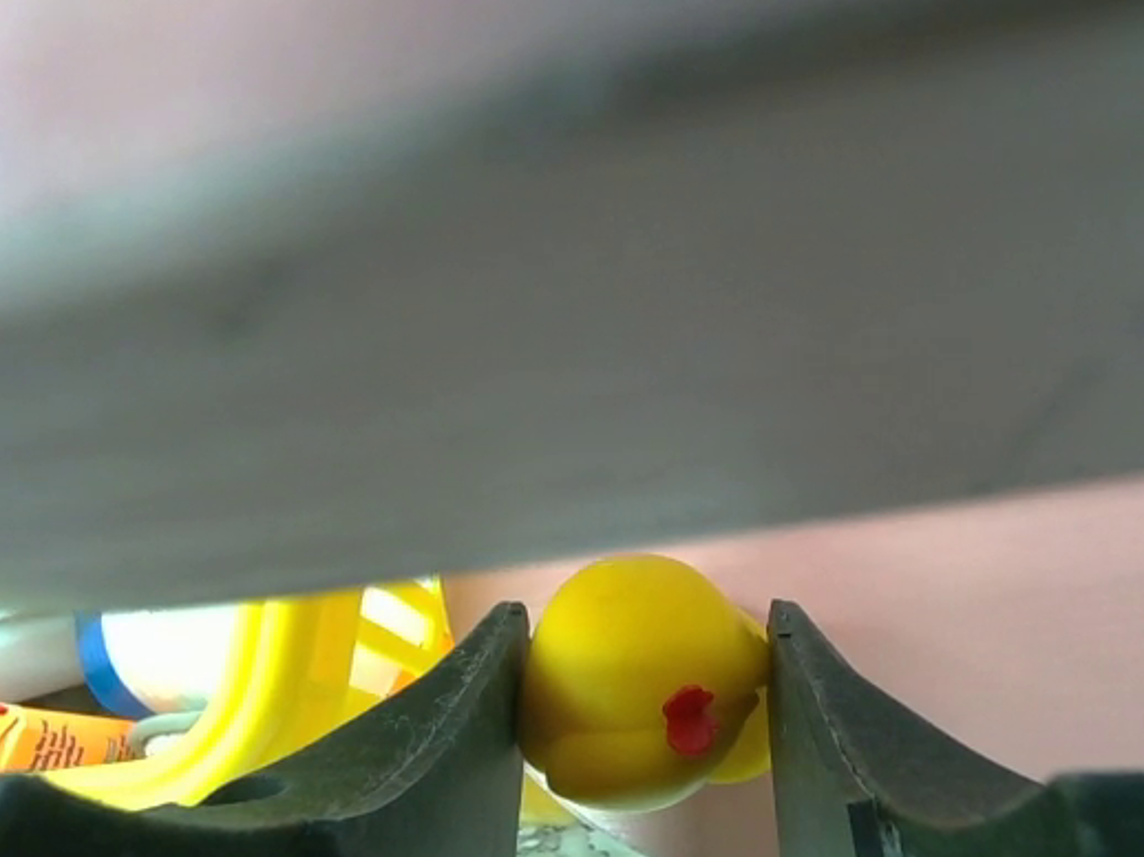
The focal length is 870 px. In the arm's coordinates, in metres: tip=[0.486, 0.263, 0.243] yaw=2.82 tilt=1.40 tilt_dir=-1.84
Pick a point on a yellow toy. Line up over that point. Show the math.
Yellow toy: pixel (643, 707)
Going straight down, the gripper lands at: (655, 618)
Error right in the picture ≈ 0.006 m
Error up in the picture ≈ -0.021 m
Picture right, in the arm's axes = (cos(yaw), sin(yaw)) = (cos(2.82), sin(2.82)) = (-0.949, 0.316)
Picture up, in the arm's axes = (-sin(yaw), cos(yaw)) = (-0.316, -0.949)
Move = error right × picture right + error up × picture up = 0.006 × (-0.949, 0.316) + (-0.021) × (-0.316, -0.949) = (0.001, 0.022) m
Target = tip + move = (0.486, 0.263) + (0.001, 0.022) = (0.487, 0.285) m
Distance to move = √(0.001² + 0.022²) = 0.022 m
Lined up before moving (within 0.02 m)? 0.022 ≥ 0.02, so no
